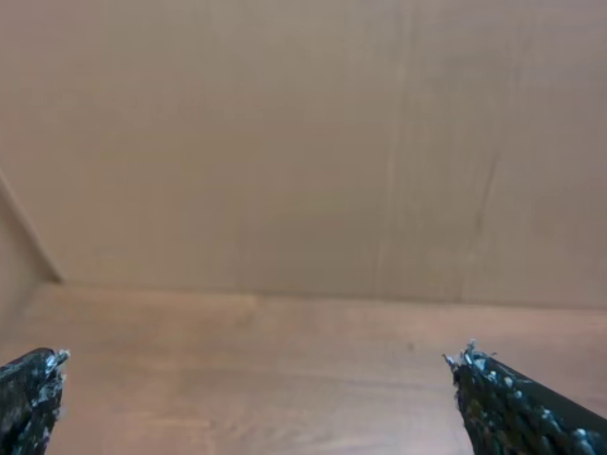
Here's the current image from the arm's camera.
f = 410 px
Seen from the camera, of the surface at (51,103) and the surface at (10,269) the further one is the surface at (10,269).
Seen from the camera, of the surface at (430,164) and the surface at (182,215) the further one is the surface at (182,215).
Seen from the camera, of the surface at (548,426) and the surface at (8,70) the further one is the surface at (8,70).
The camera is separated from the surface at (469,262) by 0.710 m.
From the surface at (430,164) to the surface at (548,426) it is 0.553 m.
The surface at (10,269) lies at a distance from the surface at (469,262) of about 0.901 m.
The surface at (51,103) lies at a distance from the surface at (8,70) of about 0.070 m.
